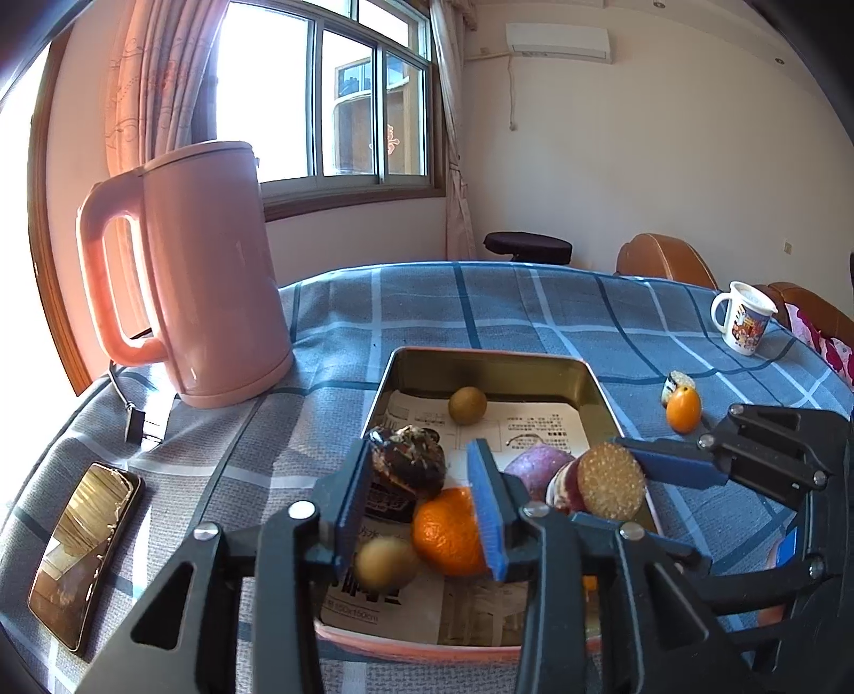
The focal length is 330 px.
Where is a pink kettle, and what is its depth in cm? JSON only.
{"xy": [197, 273], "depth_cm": 21.0}
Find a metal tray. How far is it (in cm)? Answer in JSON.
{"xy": [491, 355], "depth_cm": 23.4}
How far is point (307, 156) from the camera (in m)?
1.142
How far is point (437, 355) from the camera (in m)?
0.240
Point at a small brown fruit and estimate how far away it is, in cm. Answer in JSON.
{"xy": [467, 406], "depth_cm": 22.2}
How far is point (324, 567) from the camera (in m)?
0.064
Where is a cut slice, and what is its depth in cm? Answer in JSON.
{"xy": [678, 382], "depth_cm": 22.8}
